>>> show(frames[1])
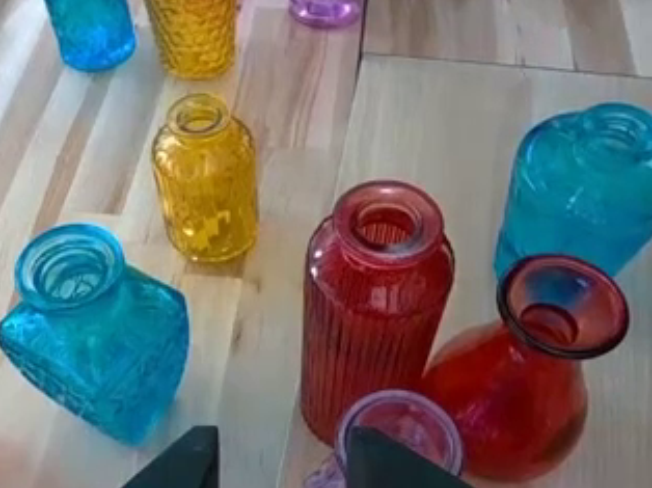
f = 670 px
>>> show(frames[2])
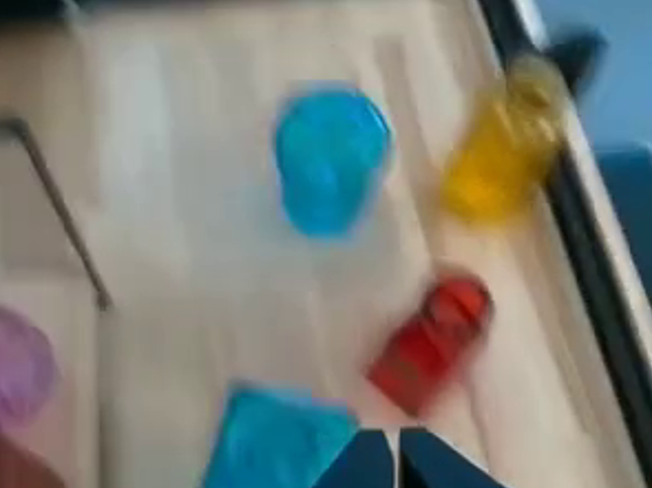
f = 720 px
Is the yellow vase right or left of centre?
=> Right
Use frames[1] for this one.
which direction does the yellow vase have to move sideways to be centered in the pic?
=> Right
